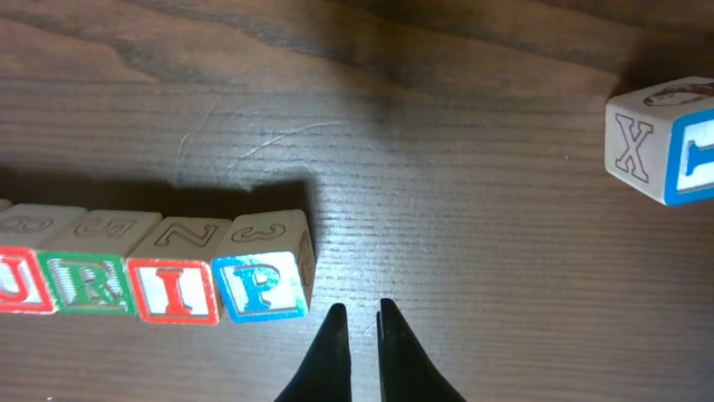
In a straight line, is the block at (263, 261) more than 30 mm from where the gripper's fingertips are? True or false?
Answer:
true
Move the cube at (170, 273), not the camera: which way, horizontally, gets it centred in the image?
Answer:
right
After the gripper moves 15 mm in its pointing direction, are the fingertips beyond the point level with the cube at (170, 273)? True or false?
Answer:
false
